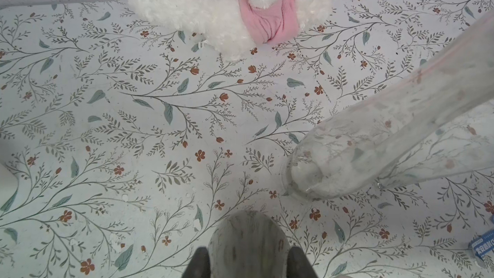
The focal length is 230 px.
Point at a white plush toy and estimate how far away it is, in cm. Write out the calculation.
Location: (257, 9)
Opposite edges: (130, 8), (331, 7)
Size in the image = √((331 - 130)² + (8 - 7)²) = 201 px
Physical size ≈ 30.5 cm
Depth = focal length · physical size / size in the image = 230 · 30.5 / 201 = 34.9 cm
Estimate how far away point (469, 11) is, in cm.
48.3
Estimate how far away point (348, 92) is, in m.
0.410
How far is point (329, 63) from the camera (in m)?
0.429
